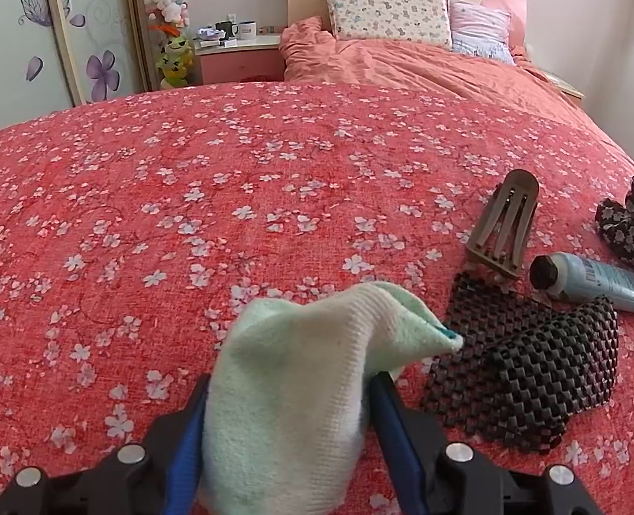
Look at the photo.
- true distance point (138, 259) to point (346, 506) (cm): 14.1
- distance from camera to point (301, 509) (cm): 7.9
- point (346, 506) depth (cm): 9.3
- point (158, 430) vs point (597, 288) farther: point (597, 288)
